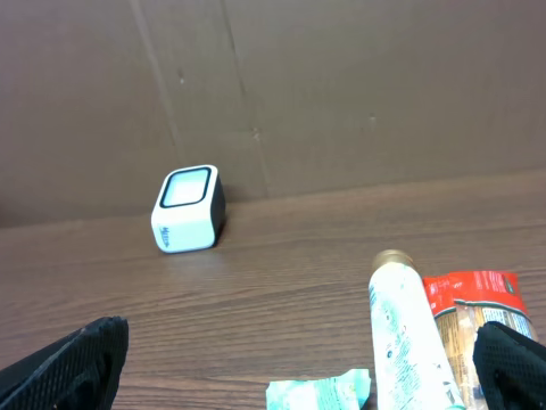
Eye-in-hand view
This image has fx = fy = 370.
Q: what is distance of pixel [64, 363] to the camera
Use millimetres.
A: 76 mm
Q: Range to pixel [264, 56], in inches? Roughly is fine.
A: 22 in
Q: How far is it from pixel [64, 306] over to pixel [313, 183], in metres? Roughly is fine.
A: 0.40 m
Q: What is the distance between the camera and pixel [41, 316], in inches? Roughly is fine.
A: 19 in
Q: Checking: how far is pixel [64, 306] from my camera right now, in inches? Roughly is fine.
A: 19 in
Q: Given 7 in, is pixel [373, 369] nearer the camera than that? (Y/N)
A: N
